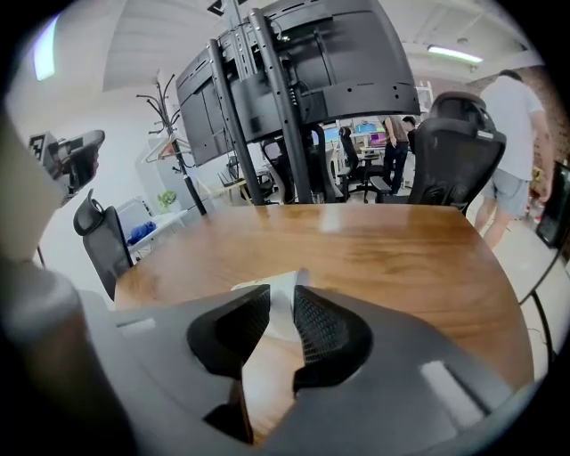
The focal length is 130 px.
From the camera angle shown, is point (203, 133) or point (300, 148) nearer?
point (300, 148)

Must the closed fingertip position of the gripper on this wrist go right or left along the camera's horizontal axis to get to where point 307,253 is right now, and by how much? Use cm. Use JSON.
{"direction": "right", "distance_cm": 4.9}

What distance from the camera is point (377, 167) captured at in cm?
179.7

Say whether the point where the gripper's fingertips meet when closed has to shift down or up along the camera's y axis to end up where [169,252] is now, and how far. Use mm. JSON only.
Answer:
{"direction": "down", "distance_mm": 50}

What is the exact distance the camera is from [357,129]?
2148 millimetres

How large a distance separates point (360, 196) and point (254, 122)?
7.119ft

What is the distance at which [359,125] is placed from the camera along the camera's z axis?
2.08 metres

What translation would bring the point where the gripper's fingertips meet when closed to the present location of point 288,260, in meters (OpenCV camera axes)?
(0.014, 0.014, 0.130)

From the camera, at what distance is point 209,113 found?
0.53m

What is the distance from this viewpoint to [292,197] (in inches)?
45.91

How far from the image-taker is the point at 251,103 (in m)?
0.42

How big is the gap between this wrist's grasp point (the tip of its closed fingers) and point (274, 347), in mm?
90

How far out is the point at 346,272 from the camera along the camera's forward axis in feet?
0.60

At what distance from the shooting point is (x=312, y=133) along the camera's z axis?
75.4 centimetres

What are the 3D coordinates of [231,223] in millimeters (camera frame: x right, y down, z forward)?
(-186, 3, 449)

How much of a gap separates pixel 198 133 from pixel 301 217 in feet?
2.62

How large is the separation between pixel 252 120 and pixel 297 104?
0.19 m

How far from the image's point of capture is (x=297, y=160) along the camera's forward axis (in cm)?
40.0

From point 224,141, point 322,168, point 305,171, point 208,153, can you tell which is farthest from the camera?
point 322,168

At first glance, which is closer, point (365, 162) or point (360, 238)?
point (360, 238)

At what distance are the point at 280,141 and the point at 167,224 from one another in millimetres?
1006

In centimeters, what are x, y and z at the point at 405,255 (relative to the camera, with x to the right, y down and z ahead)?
(19.5, 5.1, 17.0)

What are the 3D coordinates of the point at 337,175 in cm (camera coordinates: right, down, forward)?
(43.0, -38.7, 100.4)

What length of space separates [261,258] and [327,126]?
2.60 meters

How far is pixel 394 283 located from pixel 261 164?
112.11 inches

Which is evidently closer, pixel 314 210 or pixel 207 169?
pixel 314 210

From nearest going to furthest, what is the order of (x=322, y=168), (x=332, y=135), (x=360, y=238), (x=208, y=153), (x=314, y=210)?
1. (x=360, y=238)
2. (x=314, y=210)
3. (x=208, y=153)
4. (x=322, y=168)
5. (x=332, y=135)
